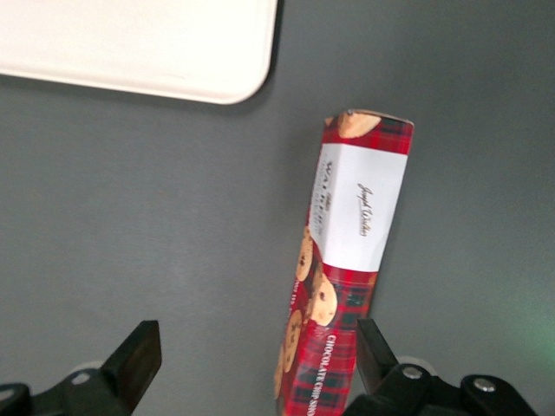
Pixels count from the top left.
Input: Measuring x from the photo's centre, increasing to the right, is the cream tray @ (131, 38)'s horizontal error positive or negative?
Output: Negative
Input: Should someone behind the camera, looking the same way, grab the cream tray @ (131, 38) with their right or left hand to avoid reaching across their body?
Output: Left
